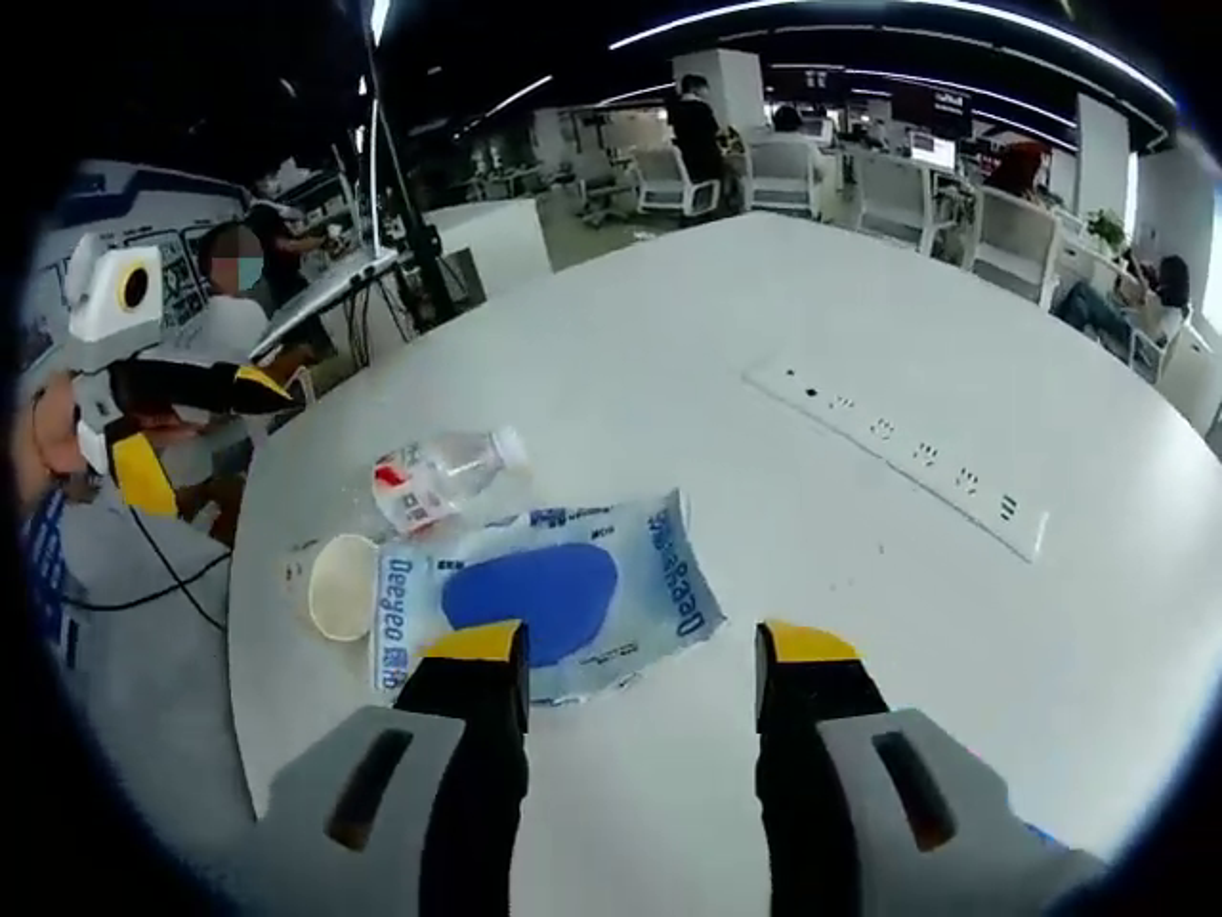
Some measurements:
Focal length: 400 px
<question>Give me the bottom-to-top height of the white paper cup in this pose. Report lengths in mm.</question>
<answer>about 61 mm</answer>
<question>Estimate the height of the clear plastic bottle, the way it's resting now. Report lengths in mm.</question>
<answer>about 54 mm</answer>
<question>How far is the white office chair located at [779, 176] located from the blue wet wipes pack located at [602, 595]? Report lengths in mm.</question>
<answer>about 2862 mm</answer>
